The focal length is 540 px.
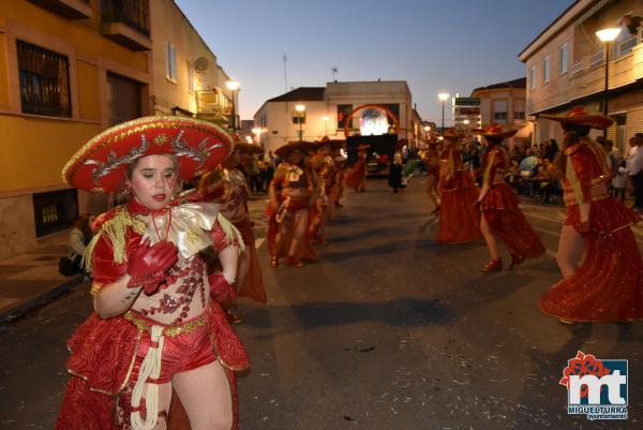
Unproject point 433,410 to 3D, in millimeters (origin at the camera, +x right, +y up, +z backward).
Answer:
(771, -1343, -3738)

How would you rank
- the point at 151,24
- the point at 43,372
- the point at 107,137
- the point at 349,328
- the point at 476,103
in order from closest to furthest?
the point at 107,137 < the point at 43,372 < the point at 349,328 < the point at 151,24 < the point at 476,103

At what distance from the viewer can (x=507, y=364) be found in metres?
4.48

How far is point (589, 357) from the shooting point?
14.8 feet

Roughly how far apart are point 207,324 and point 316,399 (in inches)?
65.7

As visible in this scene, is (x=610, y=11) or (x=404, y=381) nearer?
(x=404, y=381)

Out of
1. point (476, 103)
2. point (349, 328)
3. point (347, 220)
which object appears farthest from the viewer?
point (476, 103)

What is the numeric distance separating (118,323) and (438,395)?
2444 millimetres

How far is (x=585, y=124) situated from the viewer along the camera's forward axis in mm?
5172

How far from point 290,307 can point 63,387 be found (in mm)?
2652

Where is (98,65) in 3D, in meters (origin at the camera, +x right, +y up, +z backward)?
(-5.94, 3.96, -14.44)

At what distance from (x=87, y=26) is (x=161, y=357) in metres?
13.8

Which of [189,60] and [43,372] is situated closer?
[43,372]

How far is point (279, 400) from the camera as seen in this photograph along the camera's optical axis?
3945 mm

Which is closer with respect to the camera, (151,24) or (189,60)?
(151,24)

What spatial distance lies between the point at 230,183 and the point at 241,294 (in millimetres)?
1267

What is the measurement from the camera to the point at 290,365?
4.60 m

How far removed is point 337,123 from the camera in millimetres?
60250

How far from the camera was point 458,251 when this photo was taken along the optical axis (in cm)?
938

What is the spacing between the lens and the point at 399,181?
23.7 meters

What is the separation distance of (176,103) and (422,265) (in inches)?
659

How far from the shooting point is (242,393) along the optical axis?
4105 mm

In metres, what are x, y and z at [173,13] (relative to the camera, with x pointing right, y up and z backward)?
(-5.98, 8.11, -21.86)
